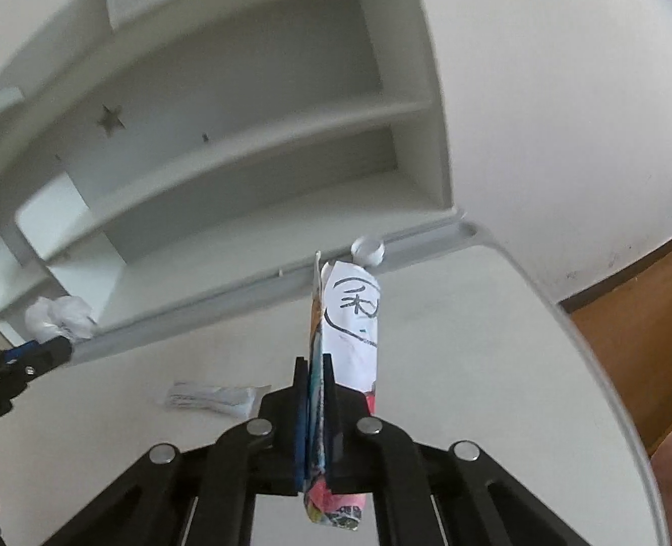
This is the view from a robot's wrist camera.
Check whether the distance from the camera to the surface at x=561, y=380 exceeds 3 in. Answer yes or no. yes
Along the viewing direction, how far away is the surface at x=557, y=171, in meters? ~0.531 m
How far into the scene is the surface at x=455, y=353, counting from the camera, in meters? ~0.216 m
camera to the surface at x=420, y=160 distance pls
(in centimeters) ~36.9 cm
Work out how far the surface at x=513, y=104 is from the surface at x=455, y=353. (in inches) ~19.1 in
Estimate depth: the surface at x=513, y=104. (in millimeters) ~431 mm
